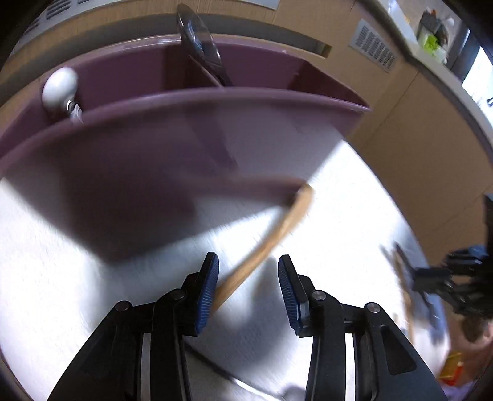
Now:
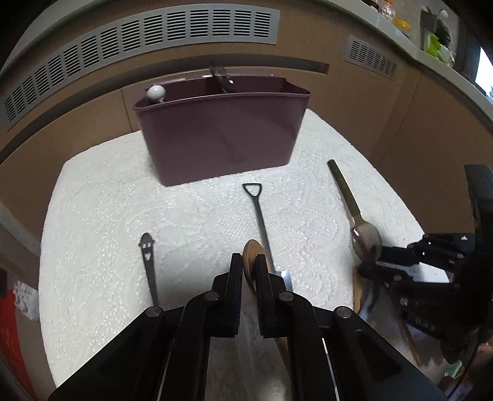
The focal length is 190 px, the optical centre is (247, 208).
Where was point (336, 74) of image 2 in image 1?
[335, 59]
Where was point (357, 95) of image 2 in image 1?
[350, 85]
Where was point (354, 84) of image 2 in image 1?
[351, 73]
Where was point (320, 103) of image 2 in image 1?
hidden
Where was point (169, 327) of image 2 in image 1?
on the gripper
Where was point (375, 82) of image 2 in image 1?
[371, 73]
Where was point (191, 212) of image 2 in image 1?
hidden
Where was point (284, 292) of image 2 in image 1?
on the gripper
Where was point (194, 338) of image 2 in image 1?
on the gripper
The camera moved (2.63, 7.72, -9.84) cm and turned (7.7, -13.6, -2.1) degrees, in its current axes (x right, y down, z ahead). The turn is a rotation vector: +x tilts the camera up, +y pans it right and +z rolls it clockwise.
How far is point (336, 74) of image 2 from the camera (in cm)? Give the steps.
In image 1: (335, 59)
Lens distortion: too large to triangulate
Estimated depth: about 34.2 cm
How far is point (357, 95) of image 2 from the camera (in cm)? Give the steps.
In image 1: (350, 85)
Lens distortion: too large to triangulate
Estimated depth: about 41.1 cm
